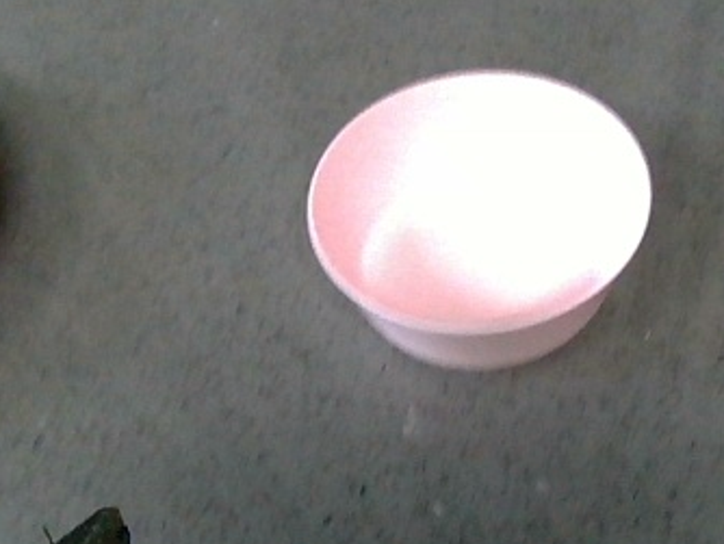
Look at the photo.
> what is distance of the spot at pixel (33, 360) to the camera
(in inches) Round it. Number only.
13
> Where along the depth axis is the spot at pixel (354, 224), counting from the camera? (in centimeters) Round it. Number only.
34
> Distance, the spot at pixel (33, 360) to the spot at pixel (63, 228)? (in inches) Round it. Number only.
3
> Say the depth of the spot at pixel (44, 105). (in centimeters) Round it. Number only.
44
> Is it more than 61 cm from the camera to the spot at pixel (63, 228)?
no
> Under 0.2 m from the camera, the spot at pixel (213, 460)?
no
